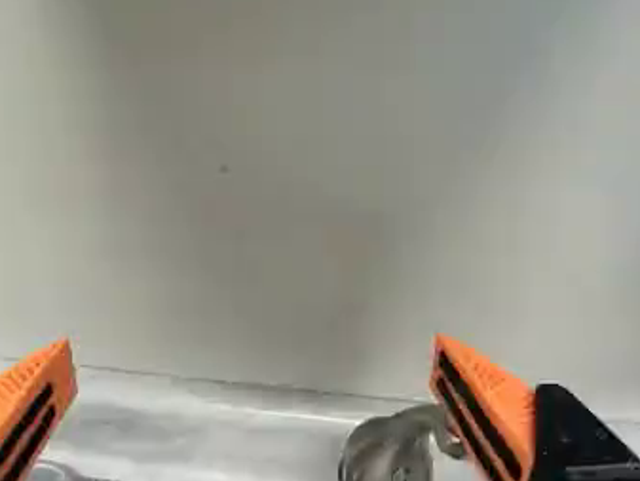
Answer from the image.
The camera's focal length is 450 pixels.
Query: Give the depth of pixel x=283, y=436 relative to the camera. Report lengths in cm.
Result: approx. 37.9 cm
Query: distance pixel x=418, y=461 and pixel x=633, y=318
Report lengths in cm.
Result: approx. 18.5 cm
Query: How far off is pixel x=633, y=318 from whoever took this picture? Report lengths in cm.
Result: approx. 32.5 cm
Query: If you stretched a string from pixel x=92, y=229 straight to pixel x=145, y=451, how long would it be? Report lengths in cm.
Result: approx. 23.0 cm
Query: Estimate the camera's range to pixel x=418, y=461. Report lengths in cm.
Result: approx. 23.7 cm
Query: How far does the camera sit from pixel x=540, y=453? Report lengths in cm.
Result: approx. 11.6 cm
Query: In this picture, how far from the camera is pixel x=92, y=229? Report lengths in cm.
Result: approx. 29.7 cm
